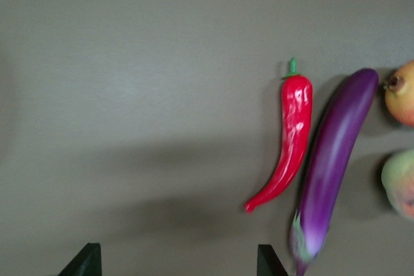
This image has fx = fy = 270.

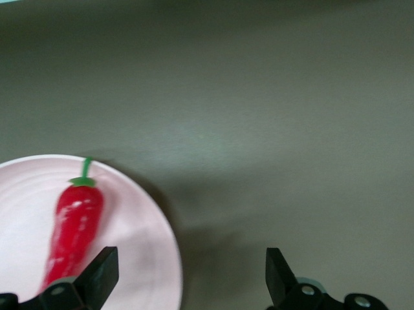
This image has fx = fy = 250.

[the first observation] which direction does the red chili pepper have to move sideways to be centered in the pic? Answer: left
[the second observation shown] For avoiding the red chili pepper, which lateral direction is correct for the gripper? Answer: right
